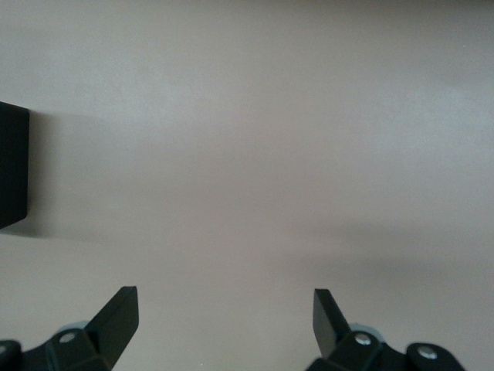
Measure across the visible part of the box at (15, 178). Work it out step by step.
True size ~ 22.3 cm
Endpoints: (15, 105), (15, 222)
Size in the image = 222 - 105 = 117 px
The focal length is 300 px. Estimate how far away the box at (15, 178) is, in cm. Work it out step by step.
Depth = focal length * true size / size in the image = 300 * 22.3 / 117 = 57.2 cm
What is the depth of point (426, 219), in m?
0.59
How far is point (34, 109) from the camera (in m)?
0.58
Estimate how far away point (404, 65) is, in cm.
55.2
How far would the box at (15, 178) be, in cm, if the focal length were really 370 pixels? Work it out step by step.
Depth = focal length * true size / size in the image = 370 * 22.3 / 117 = 70.5 cm
